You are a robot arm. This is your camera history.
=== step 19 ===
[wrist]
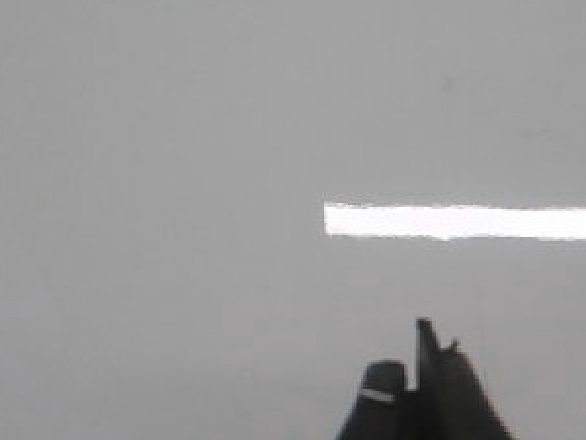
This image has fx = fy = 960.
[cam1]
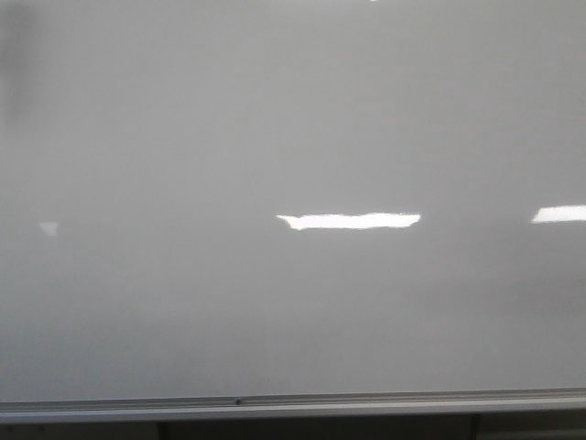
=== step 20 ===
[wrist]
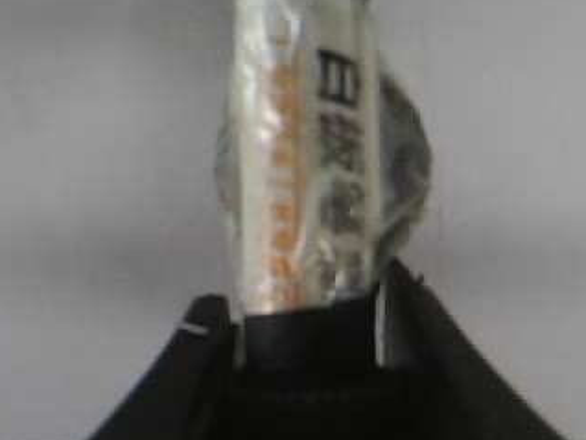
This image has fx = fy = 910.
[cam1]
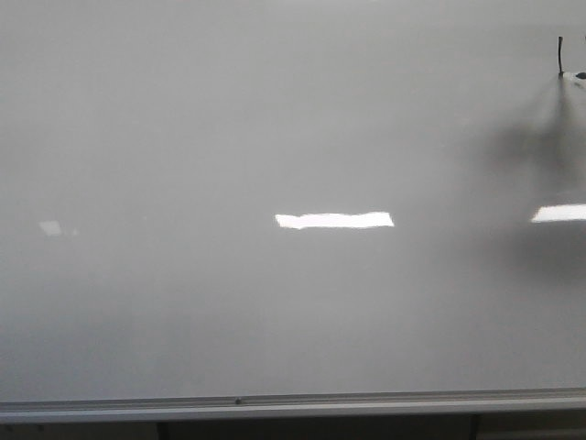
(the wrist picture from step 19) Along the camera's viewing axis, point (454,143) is 14.3 inches out.
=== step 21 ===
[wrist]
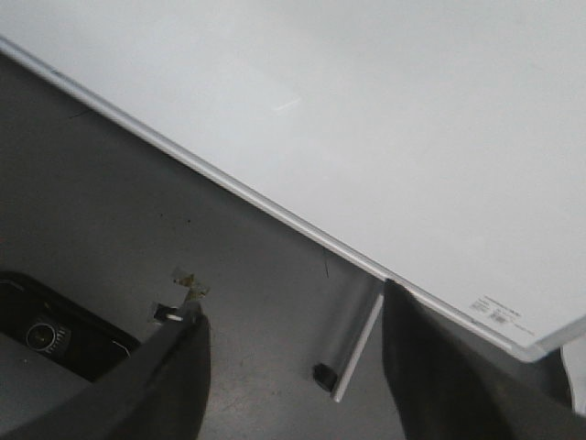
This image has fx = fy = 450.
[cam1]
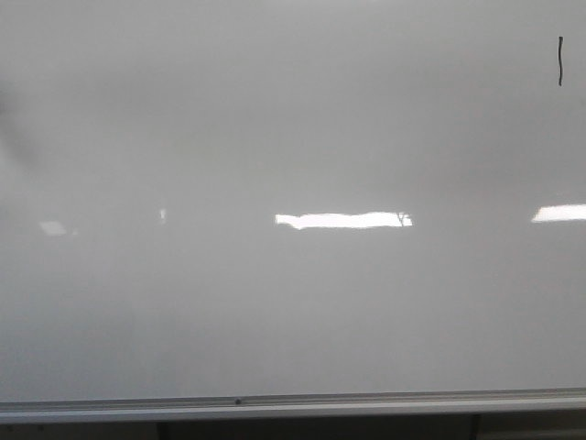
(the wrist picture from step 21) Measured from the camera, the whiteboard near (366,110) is 15.2 inches away.
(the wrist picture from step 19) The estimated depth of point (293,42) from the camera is 14.7 inches.
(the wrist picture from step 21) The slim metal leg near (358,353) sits 41.1 inches from the camera.
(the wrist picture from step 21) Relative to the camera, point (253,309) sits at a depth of 44.3 inches.
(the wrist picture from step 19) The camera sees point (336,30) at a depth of 14.7 inches.
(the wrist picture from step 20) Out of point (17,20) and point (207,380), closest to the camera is point (207,380).
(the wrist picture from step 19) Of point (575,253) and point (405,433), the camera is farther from point (575,253).
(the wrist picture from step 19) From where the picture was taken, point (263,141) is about 14.7 inches away.
